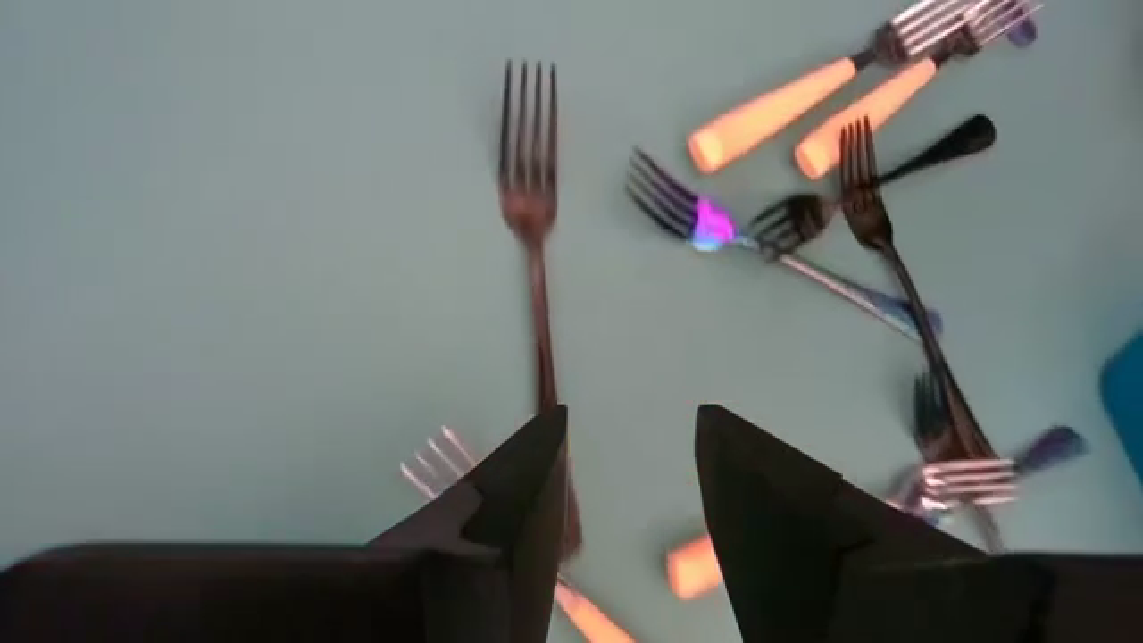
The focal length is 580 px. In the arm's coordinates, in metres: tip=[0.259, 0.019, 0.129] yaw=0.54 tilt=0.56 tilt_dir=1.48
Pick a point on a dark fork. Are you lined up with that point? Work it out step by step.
Dark fork: at (527, 233)
Where the gripper would land: (486, 403)
Offset right in the picture ≈ 0.016 m
Offset up in the picture ≈ 0.073 m
Picture right, in the arm's axes = (cos(yaw), sin(yaw)) = (cos(0.54), sin(0.54)) = (0.858, 0.514)
Picture up, in the arm's axes = (-sin(yaw), cos(yaw)) = (-0.514, 0.858)
Move = offset right × picture right + offset up × picture up = 0.016 × (0.858, 0.514) + 0.073 × (-0.514, 0.858) = (-0.024, 0.071) m
Target = tip + move = (0.259, 0.019) + (-0.024, 0.071) = (0.235, 0.090) m
Distance to move = √((-0.024)² + 0.071²) = 0.075 m
Lined up (within 0.02 m)? 0.075 ≥ 0.02, so no
